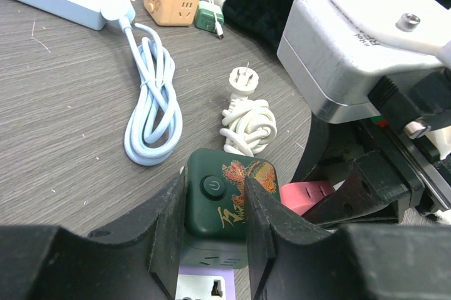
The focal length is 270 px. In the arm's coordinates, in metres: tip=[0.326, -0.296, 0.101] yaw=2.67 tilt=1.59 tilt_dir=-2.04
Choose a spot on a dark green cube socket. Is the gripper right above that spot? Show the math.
Dark green cube socket: at (228, 200)
Going straight down, the gripper lands at: (213, 184)
Gap right in the image: about 0.009 m
Gap up in the image: about -0.010 m
Image right, in the arm's axes = (cos(yaw), sin(yaw)) = (cos(2.67), sin(2.67)) = (-0.891, 0.454)
Image up, in the arm's axes = (-sin(yaw), cos(yaw)) = (-0.454, -0.891)
Move = gap right * image right + gap up * image up = 0.009 * (-0.891, 0.454) + (-0.010) * (-0.454, -0.891) = (-0.003, 0.013) m
Goal = tip + move = (0.326, -0.296) + (-0.003, 0.013) = (0.323, -0.283) m
Distance to move = sqrt((-0.003)^2 + 0.013^2) = 0.013 m
Lined up (within 0.02 m)? 0.013 < 0.02, so yes
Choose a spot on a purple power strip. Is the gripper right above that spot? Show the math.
Purple power strip: at (185, 271)
Going straight down, the gripper lands at: (213, 184)
Gap right in the image: about 0.002 m
Gap up in the image: about -0.029 m
Image right, in the arm's axes = (cos(yaw), sin(yaw)) = (cos(2.67), sin(2.67)) = (-0.891, 0.454)
Image up, in the arm's axes = (-sin(yaw), cos(yaw)) = (-0.454, -0.891)
Move = gap right * image right + gap up * image up = 0.002 * (-0.891, 0.454) + (-0.029) * (-0.454, -0.891) = (0.011, 0.027) m
Goal = tip + move = (0.326, -0.296) + (0.011, 0.027) = (0.337, -0.269) m
Distance to move = sqrt(0.011^2 + 0.027^2) = 0.029 m
Lined up (within 0.02 m)? 0.029 >= 0.02, so no
